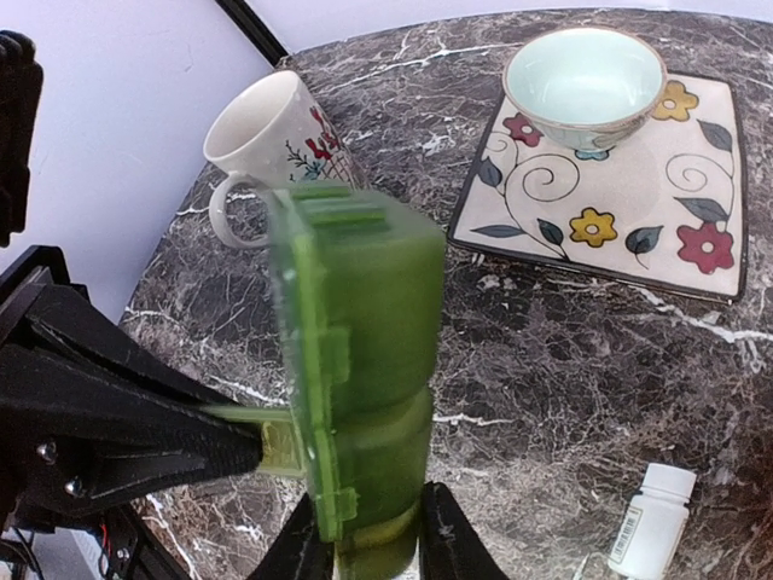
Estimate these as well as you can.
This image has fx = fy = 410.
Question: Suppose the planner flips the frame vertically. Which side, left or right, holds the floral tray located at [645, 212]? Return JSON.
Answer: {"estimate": "right"}

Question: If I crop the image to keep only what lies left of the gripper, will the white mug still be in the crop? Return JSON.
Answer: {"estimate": "yes"}

